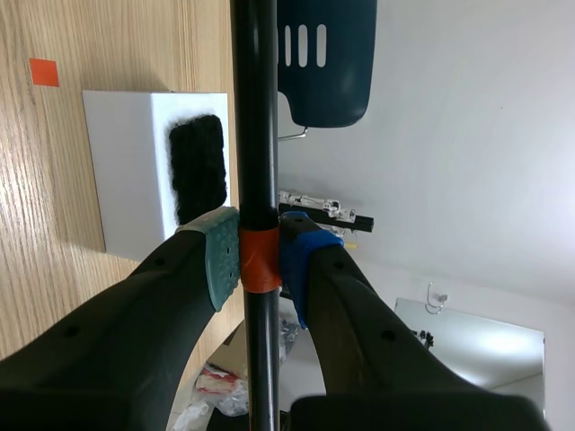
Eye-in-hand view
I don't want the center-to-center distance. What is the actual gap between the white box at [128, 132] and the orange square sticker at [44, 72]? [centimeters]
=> 2.0 centimetres.
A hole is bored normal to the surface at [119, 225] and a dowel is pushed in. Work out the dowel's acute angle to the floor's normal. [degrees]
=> 90°.
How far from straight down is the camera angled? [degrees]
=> 68°.
